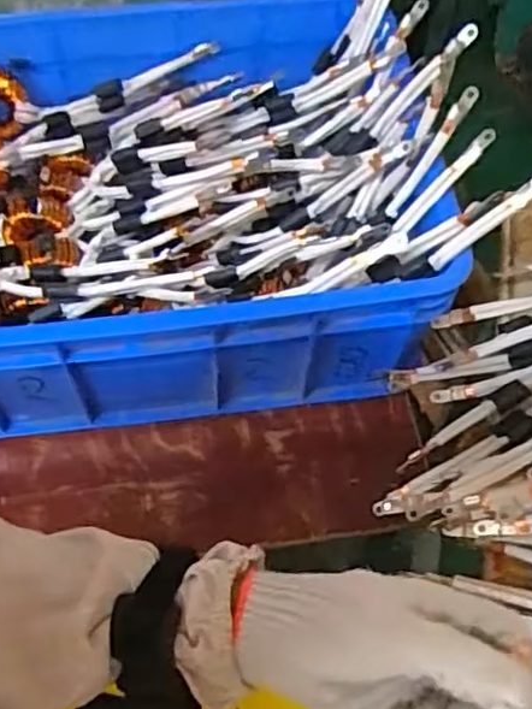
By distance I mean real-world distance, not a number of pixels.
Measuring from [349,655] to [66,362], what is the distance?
43.1 cm

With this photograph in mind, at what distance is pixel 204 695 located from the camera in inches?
13.52

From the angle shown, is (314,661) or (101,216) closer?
(314,661)

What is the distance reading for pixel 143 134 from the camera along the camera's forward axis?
84.9 cm

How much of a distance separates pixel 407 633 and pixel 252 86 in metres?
0.701

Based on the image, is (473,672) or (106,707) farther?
(106,707)

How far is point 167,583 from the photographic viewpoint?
359 mm

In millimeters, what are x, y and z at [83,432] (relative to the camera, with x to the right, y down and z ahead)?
(-200, 87, 769)

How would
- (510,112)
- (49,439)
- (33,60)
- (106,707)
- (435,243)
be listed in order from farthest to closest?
(510,112) → (33,60) → (49,439) → (435,243) → (106,707)

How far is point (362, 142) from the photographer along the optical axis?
2.659ft

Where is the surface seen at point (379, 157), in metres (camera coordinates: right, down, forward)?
(0.111, -0.193, 0.741)

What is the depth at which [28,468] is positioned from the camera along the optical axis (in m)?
0.752

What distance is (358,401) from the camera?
31.69 inches

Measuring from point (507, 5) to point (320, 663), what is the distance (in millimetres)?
2185

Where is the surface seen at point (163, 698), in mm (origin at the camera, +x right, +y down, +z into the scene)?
(-53, 176, 351)

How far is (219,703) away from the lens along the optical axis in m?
0.344

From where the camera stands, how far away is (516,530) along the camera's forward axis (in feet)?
1.913

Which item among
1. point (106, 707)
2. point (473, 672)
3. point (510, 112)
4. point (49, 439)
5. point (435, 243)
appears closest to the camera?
point (473, 672)

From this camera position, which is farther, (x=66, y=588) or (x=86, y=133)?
(x=86, y=133)

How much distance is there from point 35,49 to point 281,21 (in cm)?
28.5

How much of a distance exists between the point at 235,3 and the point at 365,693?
0.763 metres

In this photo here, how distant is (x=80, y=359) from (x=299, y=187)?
12.51 inches

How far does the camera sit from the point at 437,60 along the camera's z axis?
0.732 metres
